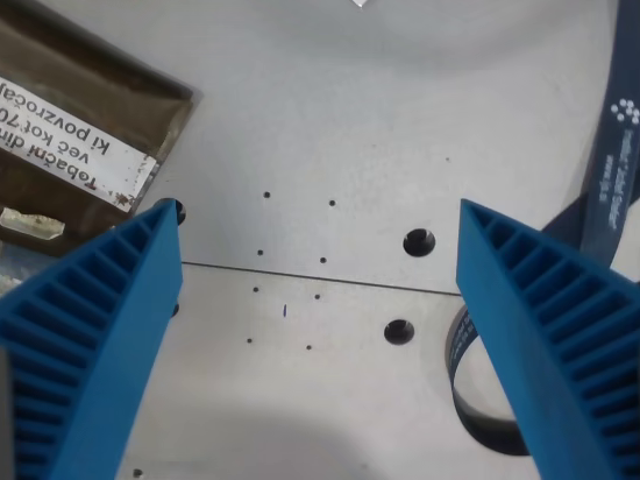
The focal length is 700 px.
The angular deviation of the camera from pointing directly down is 27 deg.
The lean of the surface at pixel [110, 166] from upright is 86 deg.
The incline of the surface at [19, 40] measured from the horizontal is 6 deg.
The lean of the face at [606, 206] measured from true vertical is 72 deg.
